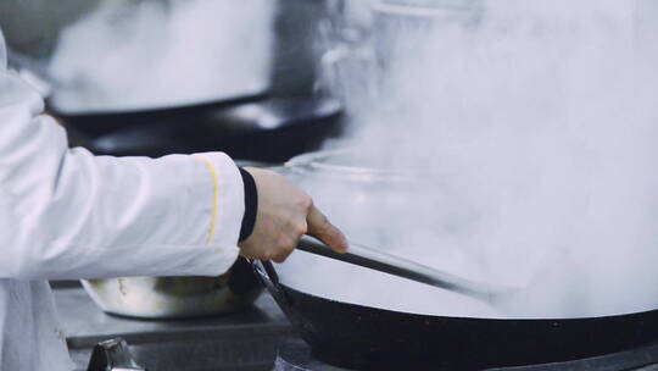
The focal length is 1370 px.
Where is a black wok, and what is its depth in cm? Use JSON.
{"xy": [141, 115], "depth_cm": 250.6}
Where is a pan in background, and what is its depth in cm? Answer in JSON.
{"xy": [233, 132], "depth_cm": 241.4}
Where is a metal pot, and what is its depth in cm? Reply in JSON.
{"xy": [177, 294], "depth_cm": 157.4}
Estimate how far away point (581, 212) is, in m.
1.48
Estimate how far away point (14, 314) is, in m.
1.25
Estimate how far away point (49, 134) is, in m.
1.12
